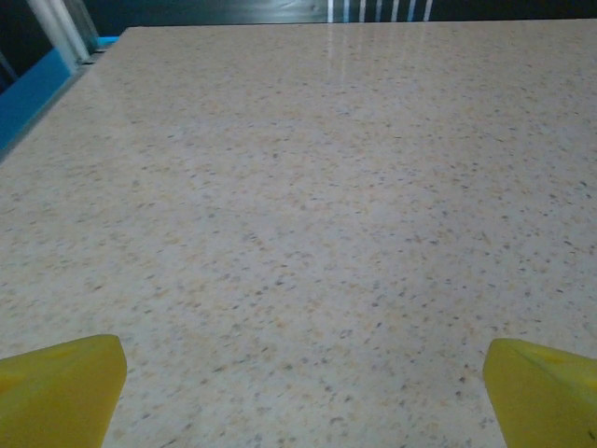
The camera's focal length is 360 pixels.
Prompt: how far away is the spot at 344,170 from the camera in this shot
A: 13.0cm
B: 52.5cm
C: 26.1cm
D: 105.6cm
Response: C: 26.1cm

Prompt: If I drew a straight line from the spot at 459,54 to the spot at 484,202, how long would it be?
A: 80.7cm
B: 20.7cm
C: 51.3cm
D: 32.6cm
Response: B: 20.7cm

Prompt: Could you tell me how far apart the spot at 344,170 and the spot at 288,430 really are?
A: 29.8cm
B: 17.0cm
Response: B: 17.0cm

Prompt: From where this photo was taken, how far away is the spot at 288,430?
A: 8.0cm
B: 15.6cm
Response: B: 15.6cm

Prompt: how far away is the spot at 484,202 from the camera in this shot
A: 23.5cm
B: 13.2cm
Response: A: 23.5cm

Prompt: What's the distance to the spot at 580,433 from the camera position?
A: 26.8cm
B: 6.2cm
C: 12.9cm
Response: B: 6.2cm

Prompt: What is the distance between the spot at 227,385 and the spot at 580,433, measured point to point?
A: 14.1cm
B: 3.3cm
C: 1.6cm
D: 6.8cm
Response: A: 14.1cm

